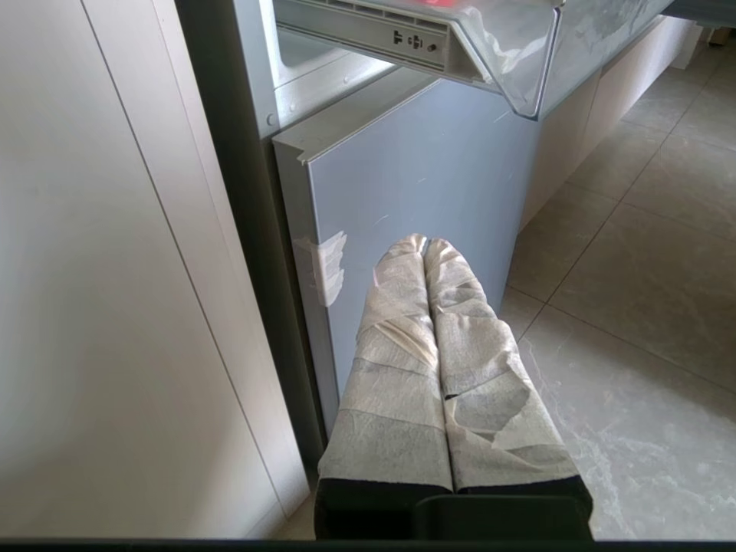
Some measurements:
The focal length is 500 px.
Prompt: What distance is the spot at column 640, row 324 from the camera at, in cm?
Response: About 130.8 centimeters

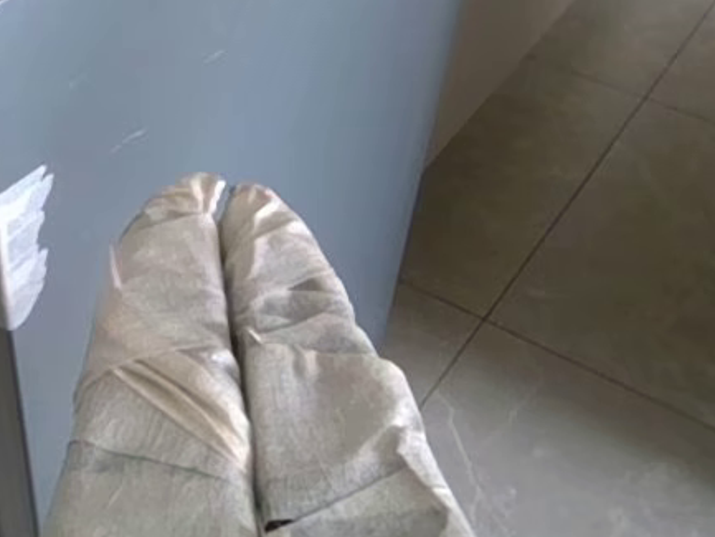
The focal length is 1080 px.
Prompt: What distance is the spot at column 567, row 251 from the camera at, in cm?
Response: About 155.6 centimeters

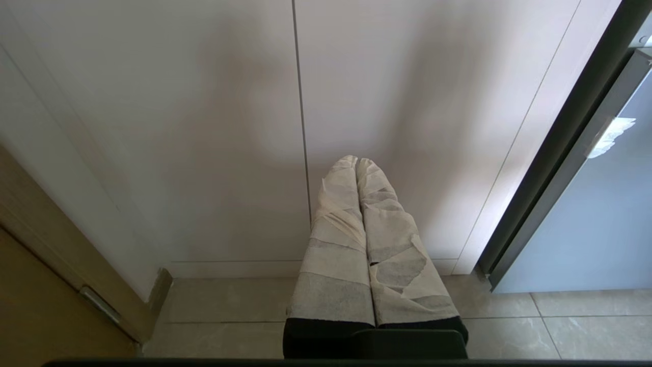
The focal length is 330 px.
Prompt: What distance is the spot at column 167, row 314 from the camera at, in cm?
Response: About 104.6 centimeters

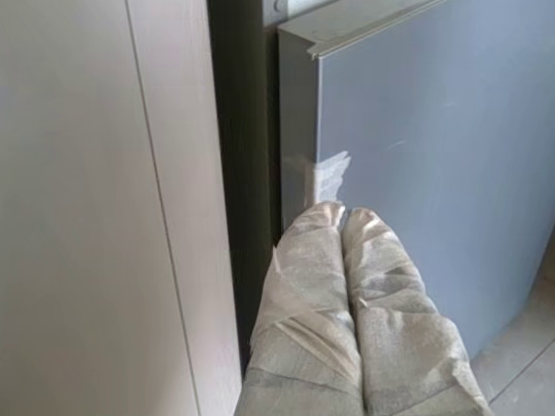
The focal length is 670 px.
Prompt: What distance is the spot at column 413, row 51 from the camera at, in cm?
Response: About 56.8 centimeters

